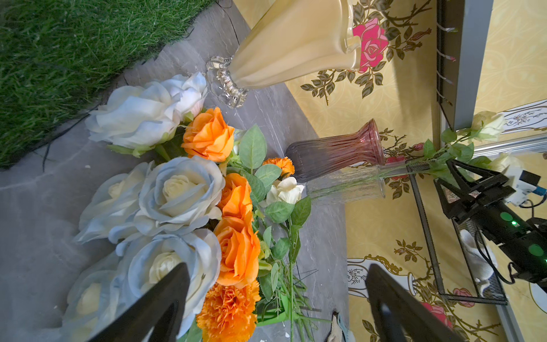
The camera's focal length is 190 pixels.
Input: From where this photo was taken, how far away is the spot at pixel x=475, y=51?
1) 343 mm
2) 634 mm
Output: 1)
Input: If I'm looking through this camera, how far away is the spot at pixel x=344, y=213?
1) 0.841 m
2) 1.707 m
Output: 1)
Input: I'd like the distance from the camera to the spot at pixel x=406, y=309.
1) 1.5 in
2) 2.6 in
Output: 2)
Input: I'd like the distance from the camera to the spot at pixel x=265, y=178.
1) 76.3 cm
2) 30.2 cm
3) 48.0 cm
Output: 2)
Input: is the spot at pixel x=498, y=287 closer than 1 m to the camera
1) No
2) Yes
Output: 2)
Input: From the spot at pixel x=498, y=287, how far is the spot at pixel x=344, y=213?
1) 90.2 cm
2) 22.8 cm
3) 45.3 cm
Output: 3)
